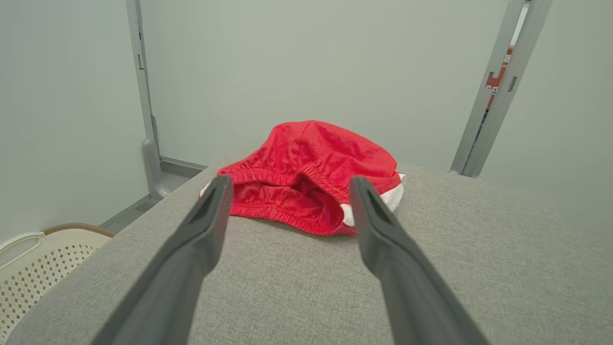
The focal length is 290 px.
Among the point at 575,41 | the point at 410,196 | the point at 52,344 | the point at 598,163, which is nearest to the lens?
the point at 52,344

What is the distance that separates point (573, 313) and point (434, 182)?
0.23 m

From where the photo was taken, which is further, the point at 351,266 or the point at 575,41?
the point at 575,41

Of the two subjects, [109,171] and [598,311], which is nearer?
[598,311]

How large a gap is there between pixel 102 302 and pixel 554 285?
1.357 ft

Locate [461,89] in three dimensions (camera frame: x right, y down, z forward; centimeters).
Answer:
(38.0, -20.4, 74.0)

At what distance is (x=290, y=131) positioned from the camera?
384 millimetres

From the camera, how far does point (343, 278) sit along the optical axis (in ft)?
0.90

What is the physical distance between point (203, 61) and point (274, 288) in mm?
818

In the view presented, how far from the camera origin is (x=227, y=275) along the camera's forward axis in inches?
10.48

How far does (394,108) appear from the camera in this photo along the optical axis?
79.8 centimetres

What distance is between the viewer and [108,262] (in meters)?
0.27

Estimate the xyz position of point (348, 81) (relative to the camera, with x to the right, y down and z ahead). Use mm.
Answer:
(113, -247, 798)

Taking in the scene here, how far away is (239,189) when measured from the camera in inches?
13.66

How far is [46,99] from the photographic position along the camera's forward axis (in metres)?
0.50

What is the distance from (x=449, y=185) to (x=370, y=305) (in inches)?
10.76

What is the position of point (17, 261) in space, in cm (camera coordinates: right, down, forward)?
(-55.4, 17.2, 49.9)

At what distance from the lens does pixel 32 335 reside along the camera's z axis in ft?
0.69

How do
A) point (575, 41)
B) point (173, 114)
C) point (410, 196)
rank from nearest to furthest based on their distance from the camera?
1. point (410, 196)
2. point (575, 41)
3. point (173, 114)

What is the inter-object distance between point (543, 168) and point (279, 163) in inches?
29.22

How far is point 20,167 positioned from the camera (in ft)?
1.57

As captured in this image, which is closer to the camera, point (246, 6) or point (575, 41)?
point (575, 41)

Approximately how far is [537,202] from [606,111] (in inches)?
17.89
